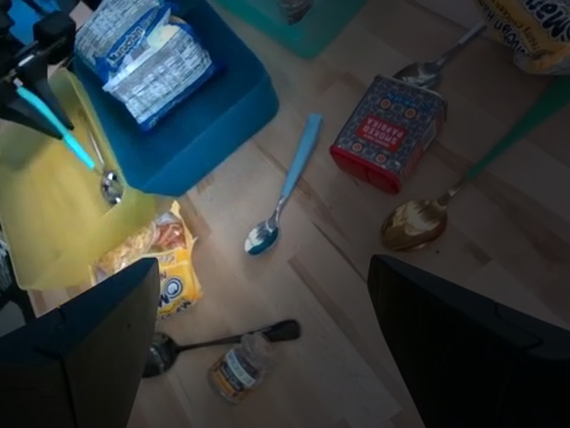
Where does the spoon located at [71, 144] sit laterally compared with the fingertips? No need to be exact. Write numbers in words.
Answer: Left by one hundred ninety-four millimetres
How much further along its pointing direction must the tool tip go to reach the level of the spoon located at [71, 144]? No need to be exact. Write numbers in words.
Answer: Three hundred thirty-one millimetres
